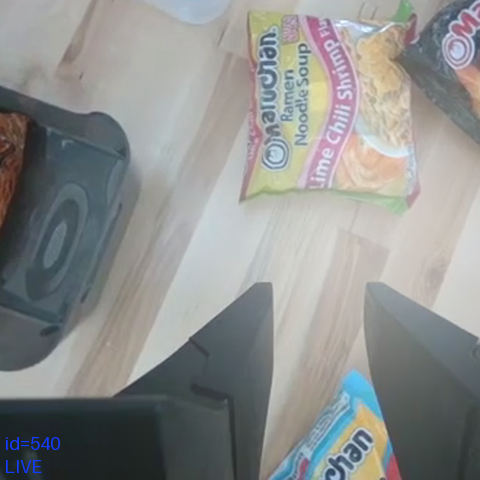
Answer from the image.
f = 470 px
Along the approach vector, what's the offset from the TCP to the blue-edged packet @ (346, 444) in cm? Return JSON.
{"answer_cm": 12.7}

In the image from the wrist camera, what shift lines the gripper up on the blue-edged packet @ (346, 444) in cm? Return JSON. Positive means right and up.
{"right_cm": 3.4, "up_cm": -17.0}

